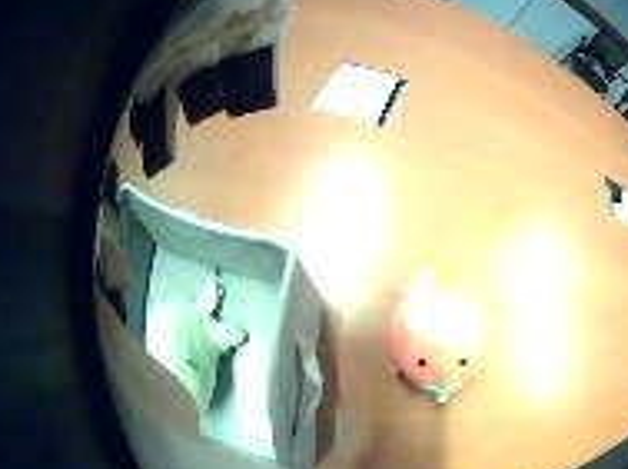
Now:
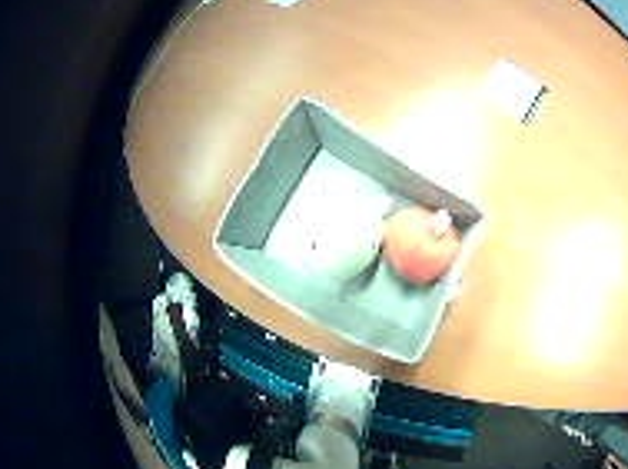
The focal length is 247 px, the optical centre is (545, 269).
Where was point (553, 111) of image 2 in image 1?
[418, 102]
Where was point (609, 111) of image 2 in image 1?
[492, 89]
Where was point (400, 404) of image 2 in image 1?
out of view
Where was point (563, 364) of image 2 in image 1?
[551, 416]
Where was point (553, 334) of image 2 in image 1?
[520, 386]
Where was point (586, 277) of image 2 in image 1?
[534, 291]
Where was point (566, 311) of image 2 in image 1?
[525, 347]
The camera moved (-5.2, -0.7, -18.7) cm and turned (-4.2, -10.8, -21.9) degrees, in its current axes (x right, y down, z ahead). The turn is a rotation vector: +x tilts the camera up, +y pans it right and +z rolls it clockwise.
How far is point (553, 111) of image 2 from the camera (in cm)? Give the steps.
In image 1: (418, 102)
Lens distortion: too large to triangulate
Depth: about 60.7 cm
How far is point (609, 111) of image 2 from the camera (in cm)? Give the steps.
In image 1: (492, 89)
Lens distortion: too large to triangulate
Depth: about 72.6 cm
